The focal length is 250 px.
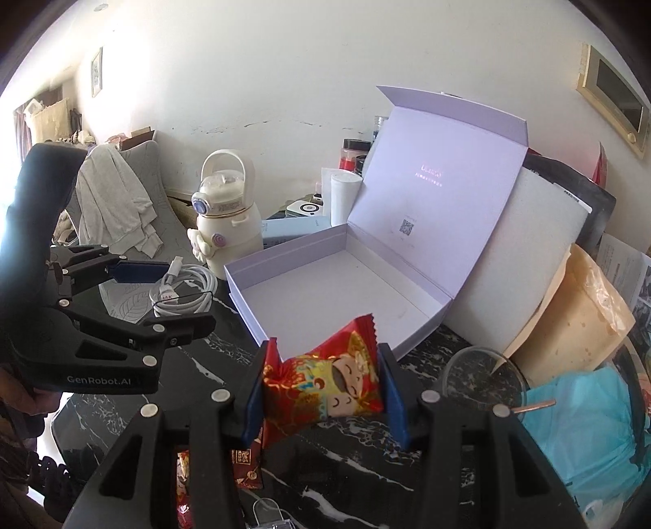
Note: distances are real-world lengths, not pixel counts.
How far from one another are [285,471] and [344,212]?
38.7 cm

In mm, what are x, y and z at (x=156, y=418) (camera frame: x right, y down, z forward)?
(-55, 45, 59)

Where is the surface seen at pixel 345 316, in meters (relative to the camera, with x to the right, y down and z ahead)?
(0.029, 0.048, 0.339)

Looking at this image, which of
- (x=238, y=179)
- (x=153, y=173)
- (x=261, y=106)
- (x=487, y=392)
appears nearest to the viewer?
(x=487, y=392)

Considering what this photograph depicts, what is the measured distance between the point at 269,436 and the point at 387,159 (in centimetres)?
38.0

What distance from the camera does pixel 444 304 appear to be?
0.943 ft

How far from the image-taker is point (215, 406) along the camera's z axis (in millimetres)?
70

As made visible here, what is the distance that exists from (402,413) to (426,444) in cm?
1.4

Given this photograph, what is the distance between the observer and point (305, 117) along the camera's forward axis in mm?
519

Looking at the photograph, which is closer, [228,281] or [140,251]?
[228,281]

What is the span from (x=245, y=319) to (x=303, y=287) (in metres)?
0.102

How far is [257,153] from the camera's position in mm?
643

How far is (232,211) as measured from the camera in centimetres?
30.2

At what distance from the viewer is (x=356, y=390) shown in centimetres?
9.3

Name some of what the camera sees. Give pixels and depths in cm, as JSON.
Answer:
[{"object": "red snack packet", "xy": [326, 386], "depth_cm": 9.3}, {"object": "white box", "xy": [337, 292], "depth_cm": 37.2}]

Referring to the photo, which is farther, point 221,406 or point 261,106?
point 261,106

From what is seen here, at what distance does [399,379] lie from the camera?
0.088m

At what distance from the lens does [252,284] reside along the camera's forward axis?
14.64 inches
